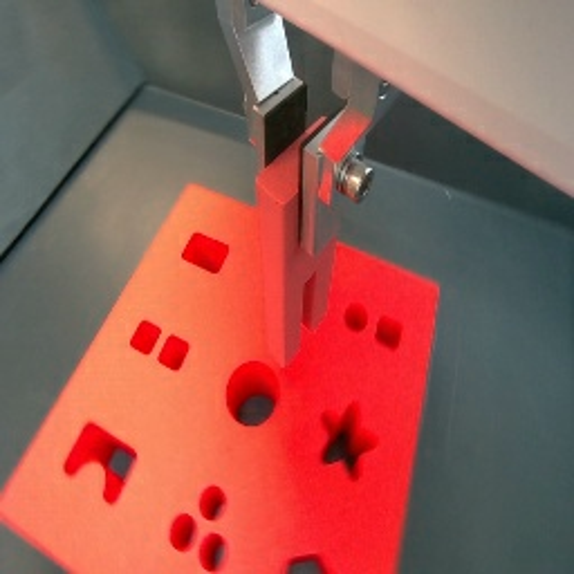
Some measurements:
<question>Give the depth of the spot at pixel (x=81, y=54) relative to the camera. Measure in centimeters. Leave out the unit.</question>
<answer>41.2</answer>
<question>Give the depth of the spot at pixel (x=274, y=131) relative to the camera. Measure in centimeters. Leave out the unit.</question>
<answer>13.0</answer>
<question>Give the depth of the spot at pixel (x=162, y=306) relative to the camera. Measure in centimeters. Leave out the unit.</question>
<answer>26.7</answer>
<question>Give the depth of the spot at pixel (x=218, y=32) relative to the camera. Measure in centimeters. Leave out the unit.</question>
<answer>39.9</answer>
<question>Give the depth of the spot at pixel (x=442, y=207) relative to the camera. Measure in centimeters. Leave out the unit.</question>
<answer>37.5</answer>
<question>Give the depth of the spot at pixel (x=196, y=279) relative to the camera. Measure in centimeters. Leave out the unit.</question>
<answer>27.7</answer>
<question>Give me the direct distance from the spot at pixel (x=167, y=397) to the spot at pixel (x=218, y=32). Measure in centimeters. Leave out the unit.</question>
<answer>32.1</answer>
